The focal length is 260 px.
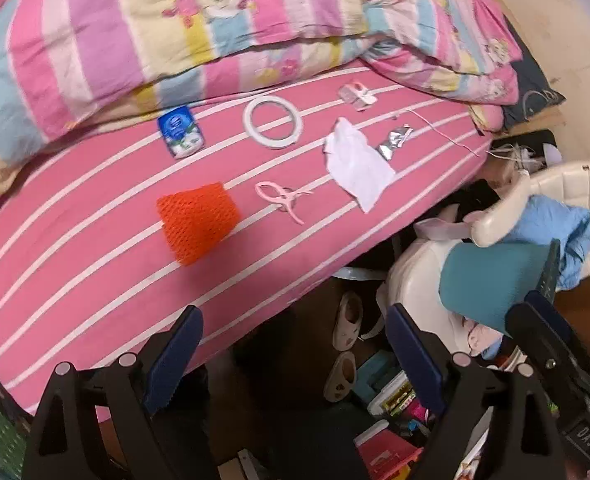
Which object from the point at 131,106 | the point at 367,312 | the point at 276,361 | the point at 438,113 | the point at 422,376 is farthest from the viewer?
the point at 367,312

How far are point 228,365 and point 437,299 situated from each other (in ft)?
2.428

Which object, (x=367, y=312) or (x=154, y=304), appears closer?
(x=154, y=304)

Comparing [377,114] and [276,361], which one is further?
[276,361]

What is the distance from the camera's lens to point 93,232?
28.9 centimetres

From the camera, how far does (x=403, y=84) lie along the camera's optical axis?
0.522m

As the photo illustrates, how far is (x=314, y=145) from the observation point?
43.0 centimetres

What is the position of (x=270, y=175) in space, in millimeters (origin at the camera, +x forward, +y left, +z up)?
(400, 39, 104)

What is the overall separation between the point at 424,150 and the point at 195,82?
51.8cm

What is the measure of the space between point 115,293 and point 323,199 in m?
0.371

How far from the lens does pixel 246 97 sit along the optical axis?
0.383 metres

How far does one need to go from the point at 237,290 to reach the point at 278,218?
0.425 feet

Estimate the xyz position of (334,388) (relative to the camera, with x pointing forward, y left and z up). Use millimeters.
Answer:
(977, -173, -649)

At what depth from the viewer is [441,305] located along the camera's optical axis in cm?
59.8

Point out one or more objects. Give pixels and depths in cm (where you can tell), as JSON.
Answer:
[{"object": "blue packet", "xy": [181, 132], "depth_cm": 32.2}, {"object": "striped quilt", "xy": [196, 31], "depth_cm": 23.7}, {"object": "small pink-white packet", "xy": [356, 92], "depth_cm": 43.1}, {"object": "blue cloth", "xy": [561, 234]}, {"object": "teal bin", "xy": [499, 286], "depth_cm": 41.1}, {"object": "pink striped bed", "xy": [68, 301]}]

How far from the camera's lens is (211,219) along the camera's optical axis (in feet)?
1.104

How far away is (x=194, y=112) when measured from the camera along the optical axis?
34.9cm

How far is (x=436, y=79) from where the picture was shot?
486 millimetres
